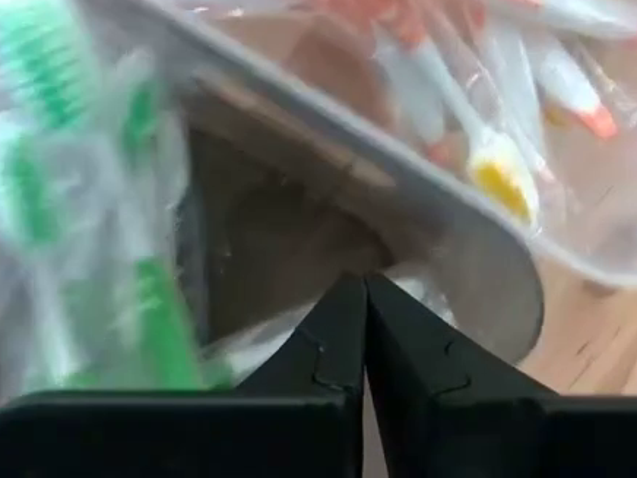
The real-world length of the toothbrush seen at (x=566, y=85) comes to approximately 2 inches.
